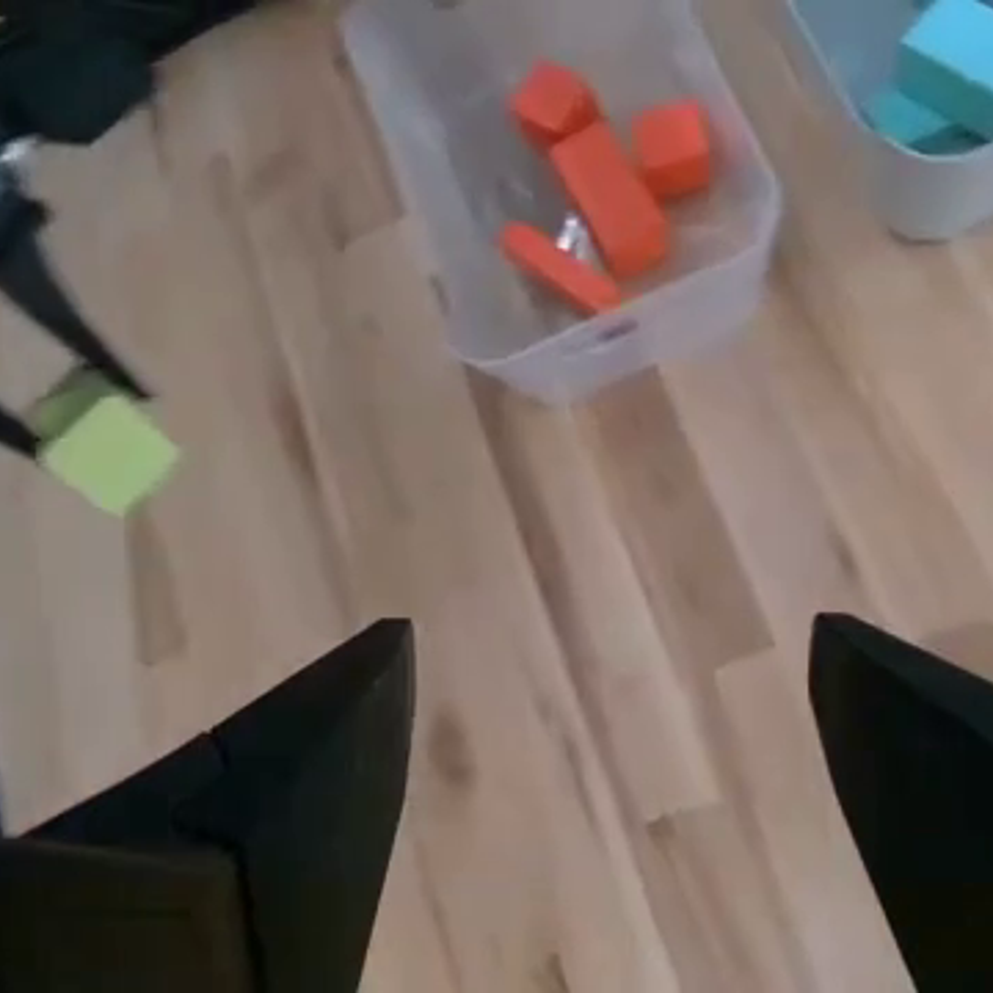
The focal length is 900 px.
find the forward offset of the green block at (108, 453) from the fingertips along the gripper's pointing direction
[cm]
Something like 16.2 cm.
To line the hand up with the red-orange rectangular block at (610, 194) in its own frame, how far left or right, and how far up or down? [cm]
Aligning the claw with the red-orange rectangular block at (610, 194) in the end effector's frame takes 2.0 cm to the right and 4.3 cm up.
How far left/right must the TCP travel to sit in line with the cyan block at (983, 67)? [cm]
Close to 16.4 cm to the right.
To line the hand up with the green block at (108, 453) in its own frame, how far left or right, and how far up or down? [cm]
In the end effector's frame, pointing the fingers straight at the green block at (108, 453) calls for a shift of 14.2 cm to the left and 2.7 cm down.
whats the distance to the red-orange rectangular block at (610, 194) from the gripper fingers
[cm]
The red-orange rectangular block at (610, 194) is 32.9 cm away.
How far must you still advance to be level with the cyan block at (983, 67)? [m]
Something like 0.292 m.
